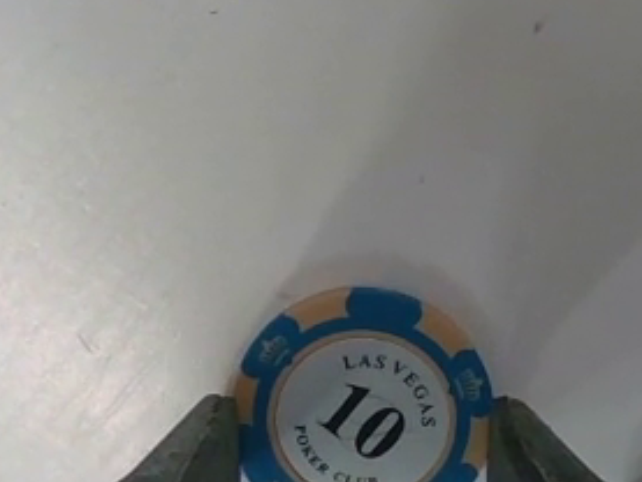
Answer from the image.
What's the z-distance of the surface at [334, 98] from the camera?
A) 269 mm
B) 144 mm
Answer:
B)
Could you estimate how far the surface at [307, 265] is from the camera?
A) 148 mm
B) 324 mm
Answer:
A)
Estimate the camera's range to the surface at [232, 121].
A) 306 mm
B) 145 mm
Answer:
B)
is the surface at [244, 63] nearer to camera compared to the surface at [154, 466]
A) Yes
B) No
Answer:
B)
